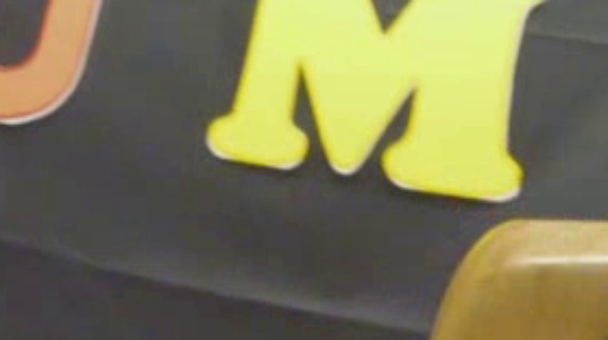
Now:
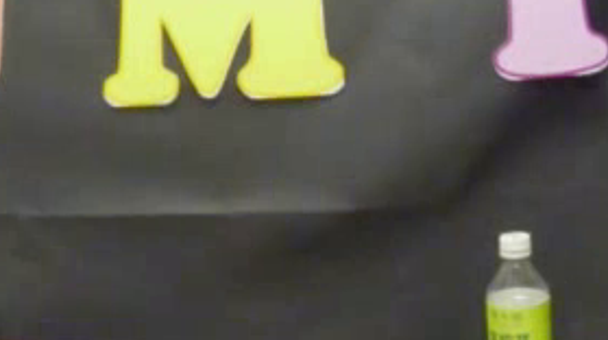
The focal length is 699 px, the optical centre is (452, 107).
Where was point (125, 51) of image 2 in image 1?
[245, 88]
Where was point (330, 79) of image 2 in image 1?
[502, 183]
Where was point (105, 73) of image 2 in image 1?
[215, 110]
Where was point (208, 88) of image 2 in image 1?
[343, 160]
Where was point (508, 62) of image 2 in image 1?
out of view
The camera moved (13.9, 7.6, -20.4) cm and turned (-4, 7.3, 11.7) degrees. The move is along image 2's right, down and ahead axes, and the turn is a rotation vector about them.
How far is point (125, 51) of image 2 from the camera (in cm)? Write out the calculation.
Match in image 1: (245, 88)
Lens distortion: too large to triangulate
Estimated depth ≈ 90.6 cm
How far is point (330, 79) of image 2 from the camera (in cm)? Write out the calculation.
Match in image 1: (502, 183)
Lens distortion: too large to triangulate
Estimated depth ≈ 94.4 cm
